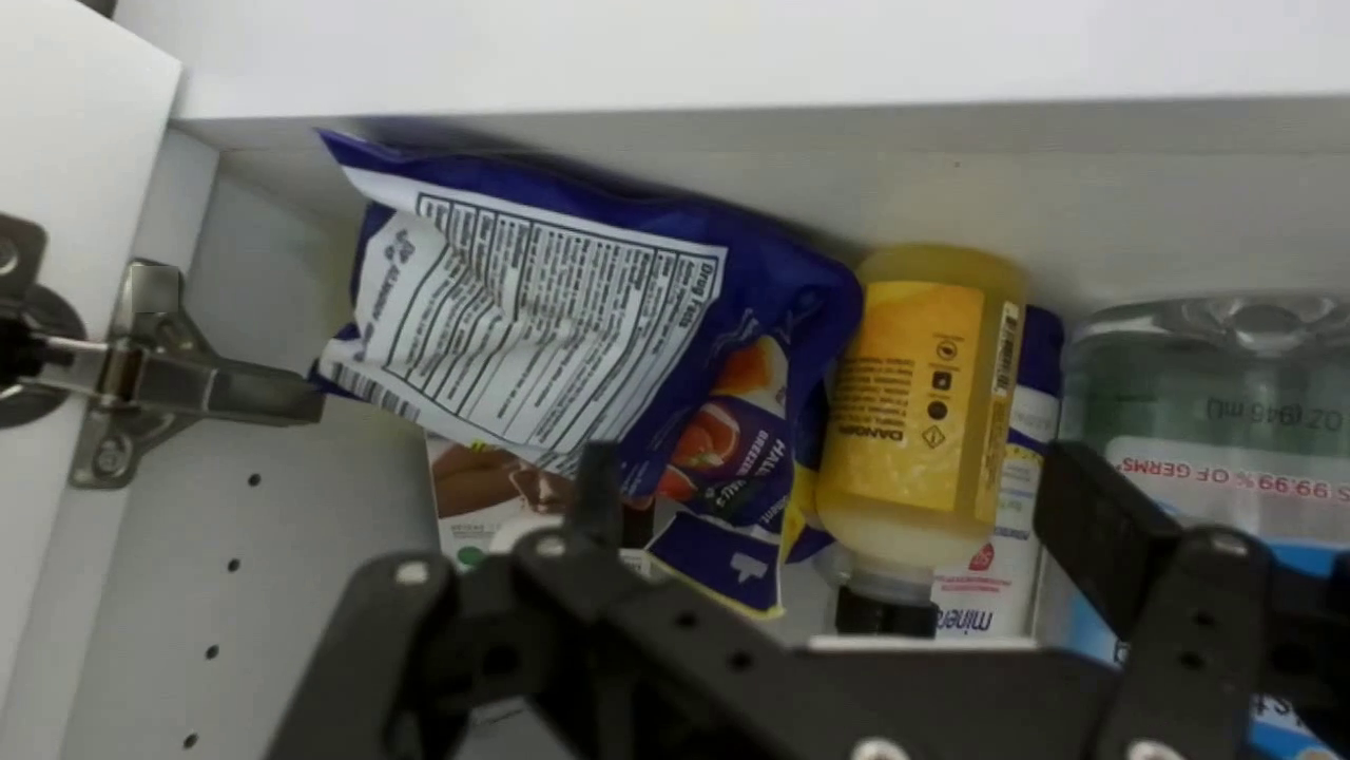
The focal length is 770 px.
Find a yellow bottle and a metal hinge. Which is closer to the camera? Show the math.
Yellow bottle: at (917, 390), depth ≈ 19.6 cm
Metal hinge: at (201, 385), depth ≈ 22.5 cm
Comparison: 19.6 < 22.5
Answer: yellow bottle
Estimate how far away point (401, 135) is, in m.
0.20
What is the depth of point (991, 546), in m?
0.25
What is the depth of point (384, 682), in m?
0.09
